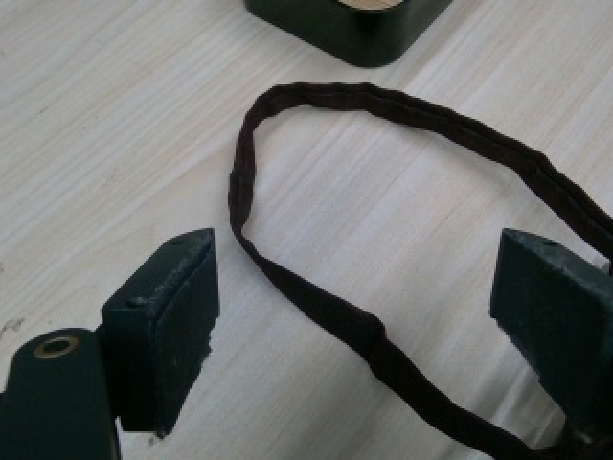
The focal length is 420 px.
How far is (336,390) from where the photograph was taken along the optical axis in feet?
0.44

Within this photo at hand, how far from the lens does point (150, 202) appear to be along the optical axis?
17.3cm

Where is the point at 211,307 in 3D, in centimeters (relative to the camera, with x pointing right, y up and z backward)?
(-2.1, -1.7, -9.3)

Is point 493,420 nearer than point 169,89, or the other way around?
point 493,420

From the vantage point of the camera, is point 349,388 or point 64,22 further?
point 64,22

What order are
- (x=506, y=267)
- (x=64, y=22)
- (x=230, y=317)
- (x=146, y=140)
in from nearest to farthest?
(x=506, y=267), (x=230, y=317), (x=146, y=140), (x=64, y=22)

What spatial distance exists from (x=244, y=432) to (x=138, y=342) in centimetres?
8.1

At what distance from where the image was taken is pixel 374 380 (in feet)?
0.44

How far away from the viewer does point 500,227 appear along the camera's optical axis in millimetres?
153

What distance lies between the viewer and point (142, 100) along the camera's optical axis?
0.20 metres

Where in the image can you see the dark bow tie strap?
(336, 317)

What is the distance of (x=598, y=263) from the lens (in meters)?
0.14

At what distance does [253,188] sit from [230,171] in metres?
0.01

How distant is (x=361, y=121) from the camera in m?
0.18

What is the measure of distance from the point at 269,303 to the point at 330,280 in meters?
0.02

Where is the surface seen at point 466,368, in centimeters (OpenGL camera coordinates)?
(5.2, -4.5, -13.4)

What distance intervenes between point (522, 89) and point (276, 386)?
160 millimetres

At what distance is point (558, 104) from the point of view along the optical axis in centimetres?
17.4
